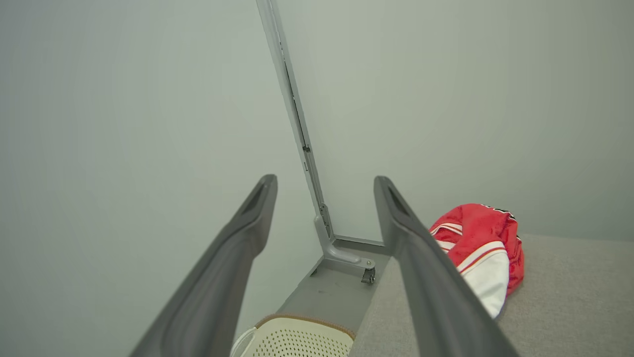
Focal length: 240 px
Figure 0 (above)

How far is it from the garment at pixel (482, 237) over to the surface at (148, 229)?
Going straight from the garment at pixel (482, 237) to the surface at (148, 229) covers 0.61 m.
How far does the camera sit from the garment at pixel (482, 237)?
The distance from the camera to the garment at pixel (482, 237) is 0.35 m.
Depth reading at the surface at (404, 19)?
From where the picture was taken, the surface at (404, 19) is about 0.64 m away.
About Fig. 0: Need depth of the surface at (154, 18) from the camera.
The surface at (154, 18) is at a depth of 0.50 m.
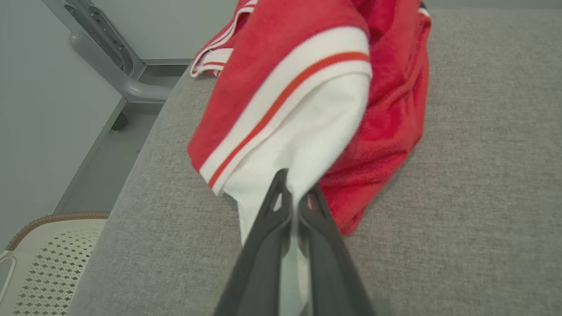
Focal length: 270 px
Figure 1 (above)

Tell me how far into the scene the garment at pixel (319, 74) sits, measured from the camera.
The camera's distance to the garment at pixel (319, 74) comes out to 0.10 m.
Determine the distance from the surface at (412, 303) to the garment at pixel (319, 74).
The actual distance between the surface at (412, 303) and the garment at pixel (319, 74) is close to 0.10 m.
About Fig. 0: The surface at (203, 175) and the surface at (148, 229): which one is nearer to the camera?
Of the surface at (203, 175) and the surface at (148, 229), the lower depth value goes to the surface at (148, 229).
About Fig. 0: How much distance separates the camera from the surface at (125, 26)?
The surface at (125, 26) appears at a camera distance of 0.45 m.
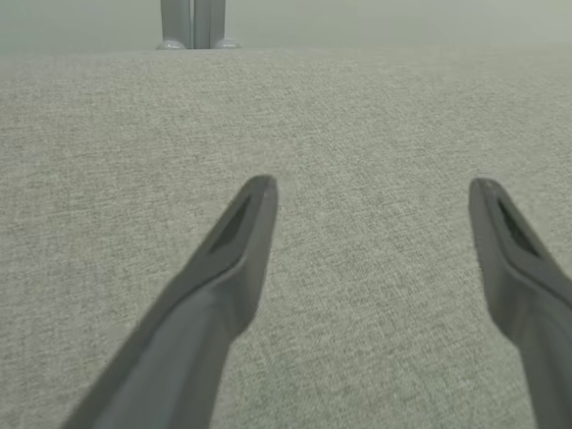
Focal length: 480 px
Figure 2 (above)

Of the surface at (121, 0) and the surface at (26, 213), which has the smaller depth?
The nearer to the camera, of the surface at (121, 0) and the surface at (26, 213), is the surface at (26, 213).
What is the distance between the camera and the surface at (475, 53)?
The camera is separated from the surface at (475, 53) by 0.38 m.
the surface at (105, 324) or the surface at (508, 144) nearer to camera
Of the two, the surface at (105, 324) and the surface at (508, 144), the one nearest the camera is the surface at (105, 324).
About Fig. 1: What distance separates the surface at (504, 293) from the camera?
The distance between the lens and the surface at (504, 293) is 0.10 m.
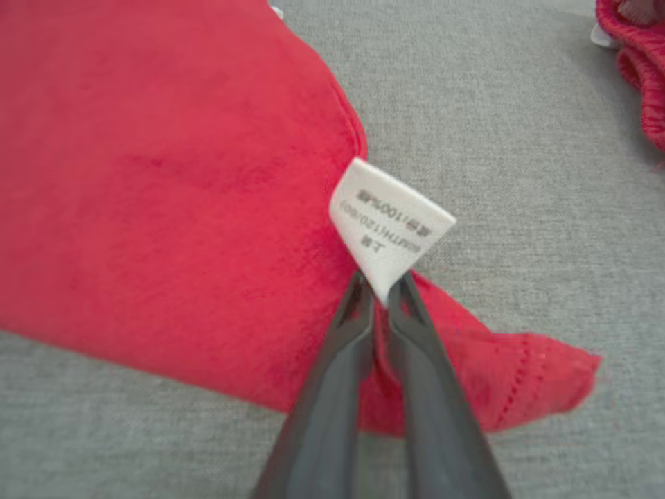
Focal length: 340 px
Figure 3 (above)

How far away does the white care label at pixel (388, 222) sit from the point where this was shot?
The photo places the white care label at pixel (388, 222) at a depth of 0.08 m.
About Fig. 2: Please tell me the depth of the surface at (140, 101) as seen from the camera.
Measured from the camera, the surface at (140, 101) is 0.25 m away.
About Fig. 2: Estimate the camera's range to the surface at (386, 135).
Looking through the camera, the surface at (386, 135) is about 0.25 m away.
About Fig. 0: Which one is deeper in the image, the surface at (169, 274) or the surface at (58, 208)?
Between the surface at (58, 208) and the surface at (169, 274), the more distant from the lens is the surface at (169, 274).
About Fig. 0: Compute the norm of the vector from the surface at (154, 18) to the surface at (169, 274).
The vector from the surface at (154, 18) to the surface at (169, 274) has a length of 0.55 m.
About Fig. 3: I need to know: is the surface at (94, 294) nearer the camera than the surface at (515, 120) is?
yes
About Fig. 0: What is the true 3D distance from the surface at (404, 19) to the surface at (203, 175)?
In the real scene, the surface at (404, 19) and the surface at (203, 175) are separated by 0.66 m, point to point.
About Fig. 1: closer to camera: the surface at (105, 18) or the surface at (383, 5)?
From the camera's viewpoint, the closer of the surface at (105, 18) and the surface at (383, 5) is the surface at (383, 5).
